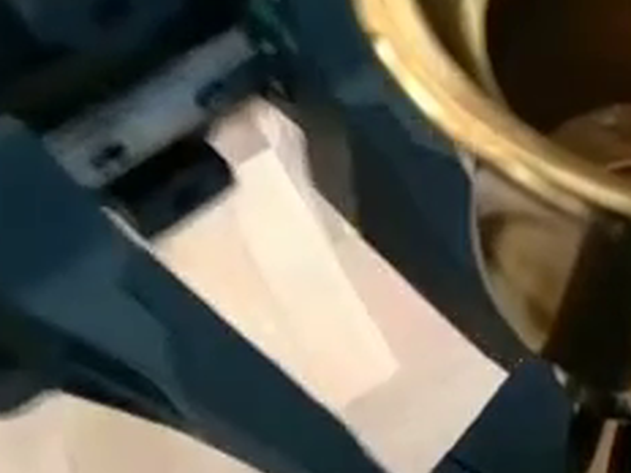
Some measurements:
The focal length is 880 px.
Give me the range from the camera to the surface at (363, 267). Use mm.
554 mm
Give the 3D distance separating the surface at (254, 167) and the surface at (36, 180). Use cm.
48.8 cm
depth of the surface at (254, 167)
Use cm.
63.2 cm
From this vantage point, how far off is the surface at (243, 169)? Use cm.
63.3 cm
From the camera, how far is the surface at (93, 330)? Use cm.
14.4 cm
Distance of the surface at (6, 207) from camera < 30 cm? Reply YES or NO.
YES
